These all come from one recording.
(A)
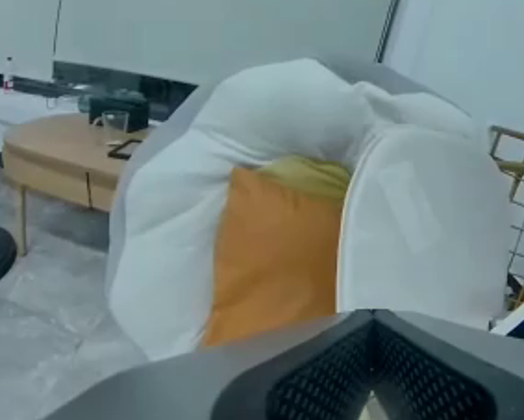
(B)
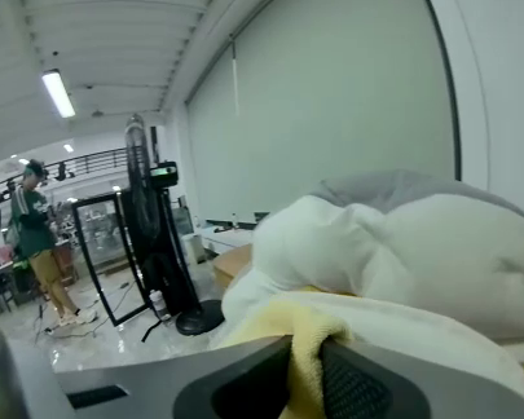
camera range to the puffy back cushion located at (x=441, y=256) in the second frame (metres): 0.145
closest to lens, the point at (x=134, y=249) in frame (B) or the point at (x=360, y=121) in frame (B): point at (x=360, y=121) in frame (B)
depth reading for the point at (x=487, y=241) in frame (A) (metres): 0.313
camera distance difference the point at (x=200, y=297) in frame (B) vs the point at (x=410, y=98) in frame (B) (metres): 1.097
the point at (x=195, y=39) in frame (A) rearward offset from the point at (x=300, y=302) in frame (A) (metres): 0.761
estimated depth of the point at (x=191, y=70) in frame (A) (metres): 1.302
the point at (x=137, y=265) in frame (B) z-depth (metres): 1.580
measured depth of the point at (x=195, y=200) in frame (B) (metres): 3.682
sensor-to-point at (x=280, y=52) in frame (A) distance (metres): 1.157
